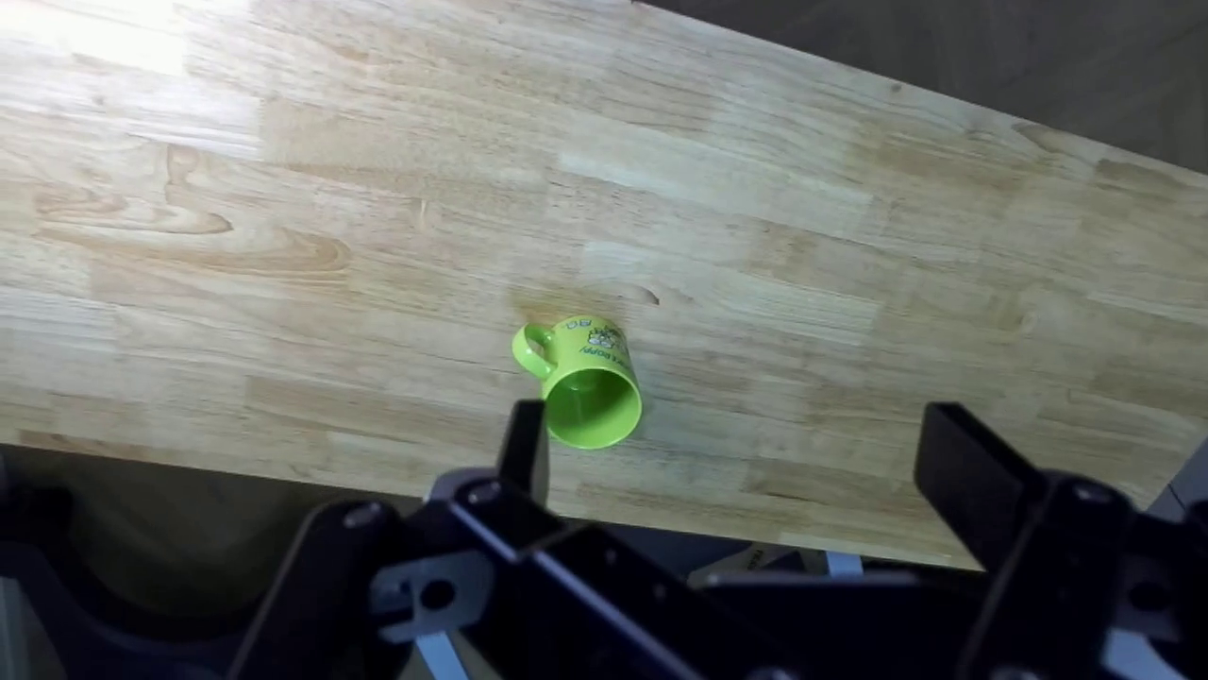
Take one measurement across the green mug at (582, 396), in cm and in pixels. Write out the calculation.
Actual size ≈ 11.9 cm
Opposite edges: (562, 320), (596, 447)
Size in pixels = sqrt((596 - 562)^2 + (447 - 320)^2) = 131 px
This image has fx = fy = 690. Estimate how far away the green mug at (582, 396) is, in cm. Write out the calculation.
Depth = focal length * actual size / size in pixels = 690 * 11.9 / 131 = 62.7 cm
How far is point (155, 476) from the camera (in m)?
1.529
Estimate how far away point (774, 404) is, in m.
0.724
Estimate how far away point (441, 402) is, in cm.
68.0
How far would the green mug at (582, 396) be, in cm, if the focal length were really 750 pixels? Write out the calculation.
Depth = focal length * actual size / size in pixels = 750 * 11.9 / 131 = 68.1 cm
